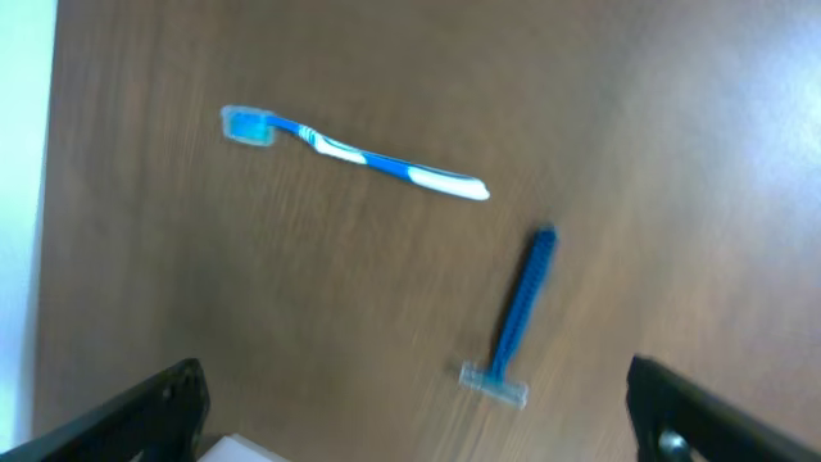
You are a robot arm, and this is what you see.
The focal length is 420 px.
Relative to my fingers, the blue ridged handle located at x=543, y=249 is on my right.
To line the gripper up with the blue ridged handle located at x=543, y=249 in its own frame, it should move 8.4 centimetres right and 4.8 centimetres down.
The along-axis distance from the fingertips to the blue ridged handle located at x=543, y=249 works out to 16.0 centimetres.
